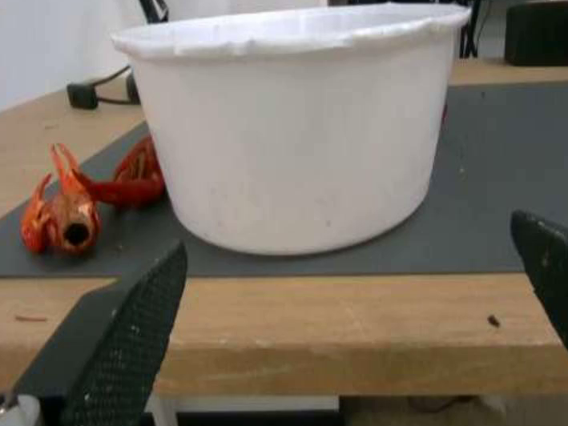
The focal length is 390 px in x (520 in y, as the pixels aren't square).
Say the depth of the spot at column 272, row 102. [m]
0.174 meters
How much is the distance from the spot at column 533, row 330 to the spot at column 54, row 223 in m?
0.244 meters
The spot at column 453, row 205 and the spot at column 553, row 364: which is further from the camera?
the spot at column 453, row 205
Answer this for the image: the spot at column 505, row 337 closer to the camera than the spot at column 54, row 223? Reply YES or NO.
YES
Compare the depth of the spot at column 533, row 330 and the spot at column 89, row 74. Which is farther?
the spot at column 89, row 74
I want to know how far the spot at column 89, row 74 is from the spot at column 553, row 364. [m]
0.893 meters
